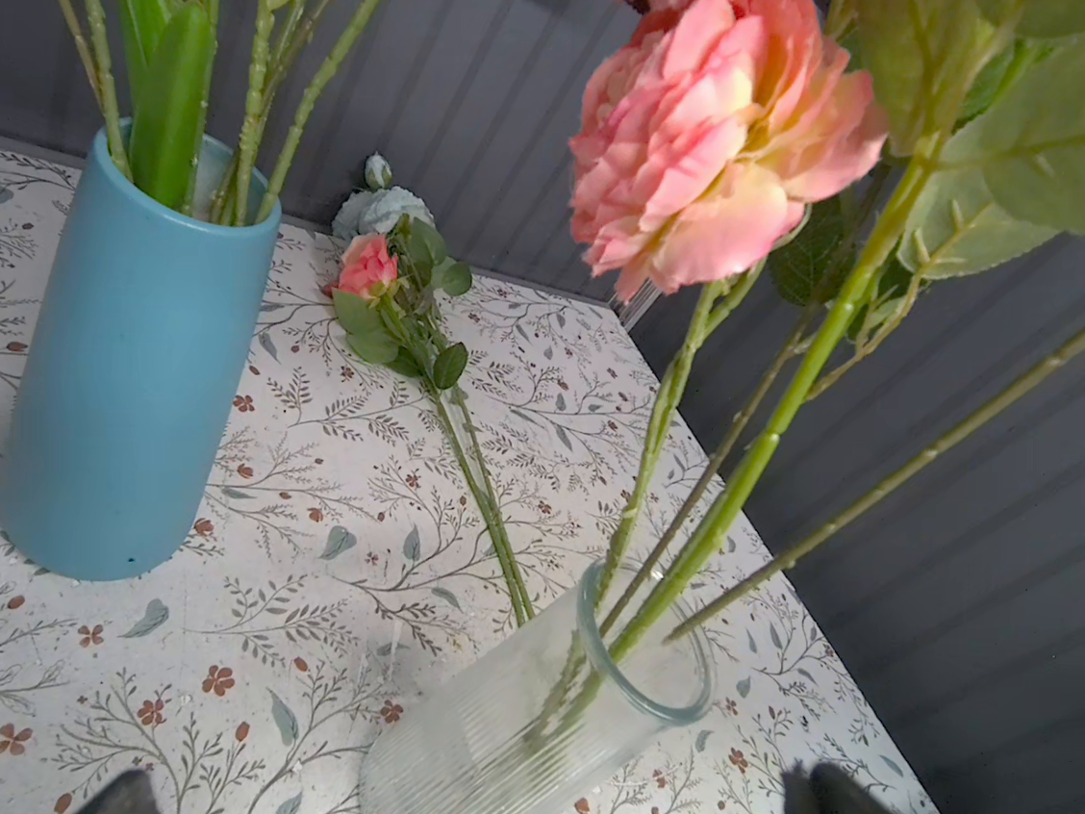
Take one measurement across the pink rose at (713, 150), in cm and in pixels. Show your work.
Physical size ≈ 6.3 cm
Opposite edges: (627, 46), (785, 235)
Size in pixels = sqrt((785 - 627)^2 + (235 - 46)^2) = 246 px
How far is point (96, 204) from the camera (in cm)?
23.5
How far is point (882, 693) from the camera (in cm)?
72.5
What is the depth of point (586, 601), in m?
0.251
